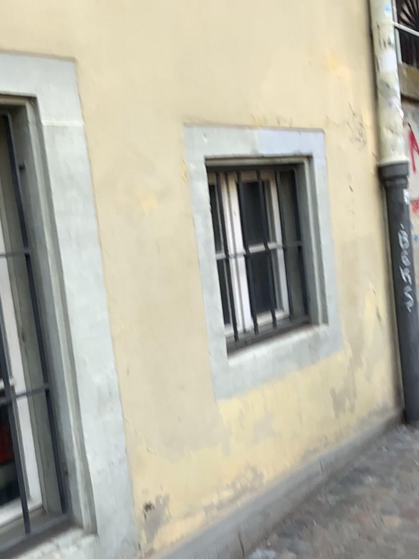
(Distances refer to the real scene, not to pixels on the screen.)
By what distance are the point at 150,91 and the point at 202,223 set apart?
525 mm

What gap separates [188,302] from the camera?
8.71 feet

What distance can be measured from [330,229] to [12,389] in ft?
6.12

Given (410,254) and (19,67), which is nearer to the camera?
(19,67)

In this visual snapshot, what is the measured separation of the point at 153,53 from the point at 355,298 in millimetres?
1668

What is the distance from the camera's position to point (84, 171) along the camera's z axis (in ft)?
7.55

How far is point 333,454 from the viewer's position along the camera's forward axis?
11.4ft

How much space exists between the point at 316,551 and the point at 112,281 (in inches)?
51.9

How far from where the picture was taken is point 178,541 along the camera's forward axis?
2.56 meters

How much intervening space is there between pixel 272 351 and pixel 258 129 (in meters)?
0.92

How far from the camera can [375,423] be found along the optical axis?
377cm

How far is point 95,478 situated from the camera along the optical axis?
2277 mm

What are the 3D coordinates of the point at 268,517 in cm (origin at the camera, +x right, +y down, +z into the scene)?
(24, 96, 299)

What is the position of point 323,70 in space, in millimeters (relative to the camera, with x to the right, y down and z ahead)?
(530, -970, 3495)

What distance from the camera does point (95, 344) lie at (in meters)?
2.31

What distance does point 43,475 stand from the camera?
91.1 inches

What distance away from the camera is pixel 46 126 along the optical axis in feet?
7.17

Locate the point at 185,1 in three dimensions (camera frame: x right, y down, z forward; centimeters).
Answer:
(-9, -101, 273)

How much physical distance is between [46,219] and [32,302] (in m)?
0.27
